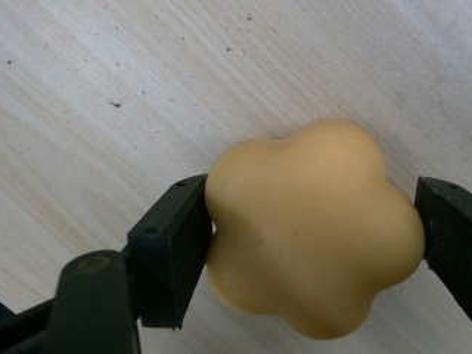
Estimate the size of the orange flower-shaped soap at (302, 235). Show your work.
Physical size ≈ 5.2 cm
Opposite edges: (207, 262), (412, 205)
Size in the image = √((412 - 207)² + (262 - 205)²) = 213 px
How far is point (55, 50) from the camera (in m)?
0.112
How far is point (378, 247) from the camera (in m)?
0.071
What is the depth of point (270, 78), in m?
0.111
